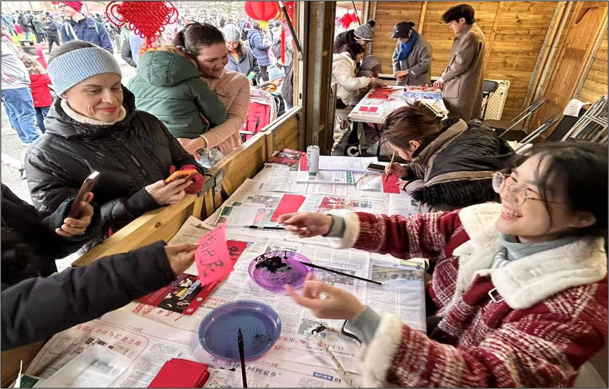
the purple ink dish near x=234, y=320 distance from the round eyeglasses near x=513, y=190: 711 millimeters
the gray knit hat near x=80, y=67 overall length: 193 millimeters
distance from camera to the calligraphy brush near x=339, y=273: 1139 millimeters
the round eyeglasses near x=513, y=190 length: 158 millimeters
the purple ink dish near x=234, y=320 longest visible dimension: 204 millimeters
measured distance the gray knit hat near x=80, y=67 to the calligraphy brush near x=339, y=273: 947 millimeters
